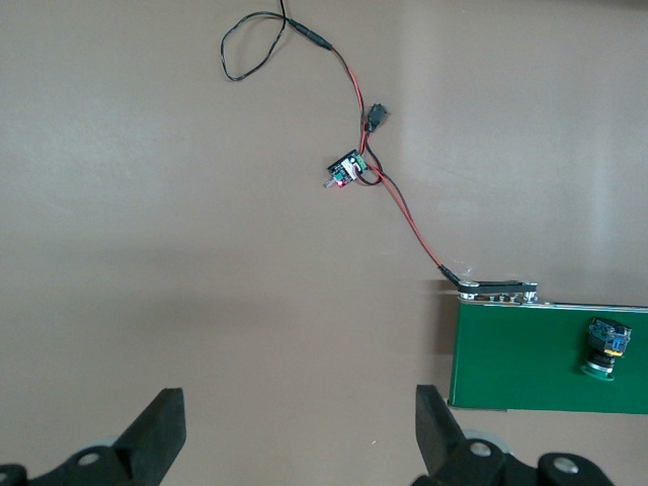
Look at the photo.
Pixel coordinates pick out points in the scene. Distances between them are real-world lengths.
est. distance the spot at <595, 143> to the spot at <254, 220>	20.3 inches.
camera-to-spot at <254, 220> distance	22.8 inches.
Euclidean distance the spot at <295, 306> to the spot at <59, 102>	17.6 inches.
